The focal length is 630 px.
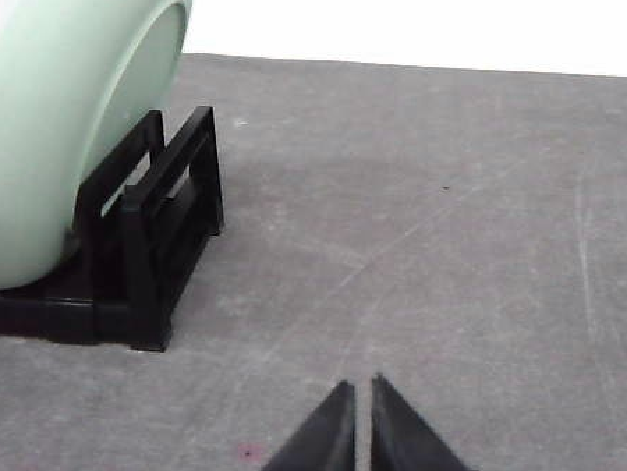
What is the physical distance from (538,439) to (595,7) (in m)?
0.534

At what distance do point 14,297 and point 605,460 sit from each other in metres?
0.267

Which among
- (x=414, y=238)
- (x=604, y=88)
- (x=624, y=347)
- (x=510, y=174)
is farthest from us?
(x=604, y=88)

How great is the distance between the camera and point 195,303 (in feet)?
1.093

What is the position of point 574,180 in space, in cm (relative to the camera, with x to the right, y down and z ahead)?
(19.4, -4.1, 45.8)

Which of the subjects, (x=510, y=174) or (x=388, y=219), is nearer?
(x=388, y=219)

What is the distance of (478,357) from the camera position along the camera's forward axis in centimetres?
29.7

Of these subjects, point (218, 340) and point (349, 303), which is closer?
point (218, 340)

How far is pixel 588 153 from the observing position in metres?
0.501

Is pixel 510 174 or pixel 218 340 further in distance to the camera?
pixel 510 174

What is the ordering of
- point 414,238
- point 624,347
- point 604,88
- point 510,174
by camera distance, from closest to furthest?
1. point 624,347
2. point 414,238
3. point 510,174
4. point 604,88

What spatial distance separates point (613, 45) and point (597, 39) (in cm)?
1.9

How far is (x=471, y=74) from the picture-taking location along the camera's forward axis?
0.665 m

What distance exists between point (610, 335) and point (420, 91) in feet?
1.203

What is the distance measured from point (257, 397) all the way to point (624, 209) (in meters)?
0.292

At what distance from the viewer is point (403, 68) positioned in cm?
67.8

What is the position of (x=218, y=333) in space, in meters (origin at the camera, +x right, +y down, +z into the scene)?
(-0.047, 0.048, 0.312)

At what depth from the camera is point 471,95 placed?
0.613 metres

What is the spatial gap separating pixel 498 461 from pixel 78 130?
204 millimetres

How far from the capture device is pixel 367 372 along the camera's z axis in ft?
0.947

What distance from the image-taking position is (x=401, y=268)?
36.2 centimetres

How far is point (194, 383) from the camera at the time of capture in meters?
0.284

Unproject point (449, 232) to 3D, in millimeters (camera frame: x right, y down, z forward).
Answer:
(86, -2, 396)
